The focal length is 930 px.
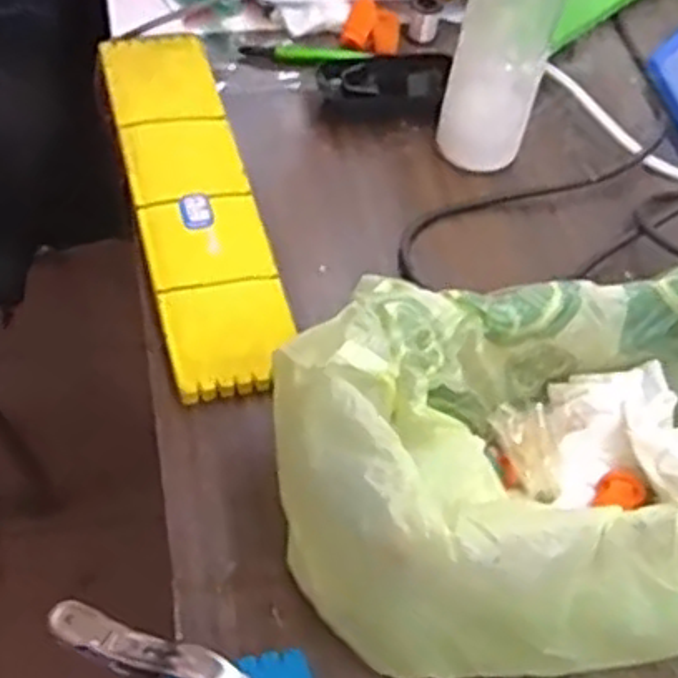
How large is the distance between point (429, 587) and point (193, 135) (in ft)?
1.324

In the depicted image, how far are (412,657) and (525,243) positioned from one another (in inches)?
13.48

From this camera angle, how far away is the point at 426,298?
1.530 feet

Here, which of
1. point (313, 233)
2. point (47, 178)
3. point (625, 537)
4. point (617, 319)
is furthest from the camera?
point (47, 178)

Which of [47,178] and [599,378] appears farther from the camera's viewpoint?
[47,178]

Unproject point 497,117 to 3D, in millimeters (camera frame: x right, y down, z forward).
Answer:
(109, -151, 676)

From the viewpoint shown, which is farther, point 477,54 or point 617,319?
point 477,54

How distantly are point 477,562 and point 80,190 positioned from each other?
686 millimetres

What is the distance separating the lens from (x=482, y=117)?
2.221 ft

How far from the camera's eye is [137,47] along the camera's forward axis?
0.746m

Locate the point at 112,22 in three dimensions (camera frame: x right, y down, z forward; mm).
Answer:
(-185, -253, 779)

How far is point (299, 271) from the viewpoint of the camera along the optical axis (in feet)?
2.058

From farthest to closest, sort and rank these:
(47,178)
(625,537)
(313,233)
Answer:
1. (47,178)
2. (313,233)
3. (625,537)

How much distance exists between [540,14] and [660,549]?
36.6 cm

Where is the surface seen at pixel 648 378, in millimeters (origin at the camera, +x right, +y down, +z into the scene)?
(168, 23, 516)

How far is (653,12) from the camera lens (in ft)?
2.840

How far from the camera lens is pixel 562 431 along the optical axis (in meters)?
0.517

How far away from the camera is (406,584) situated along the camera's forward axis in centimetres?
40.7

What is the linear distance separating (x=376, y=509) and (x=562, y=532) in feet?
0.276

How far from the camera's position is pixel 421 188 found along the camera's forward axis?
27.21 inches

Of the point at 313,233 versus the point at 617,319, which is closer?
the point at 617,319

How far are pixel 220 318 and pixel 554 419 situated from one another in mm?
213

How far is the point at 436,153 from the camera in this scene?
2.330 feet
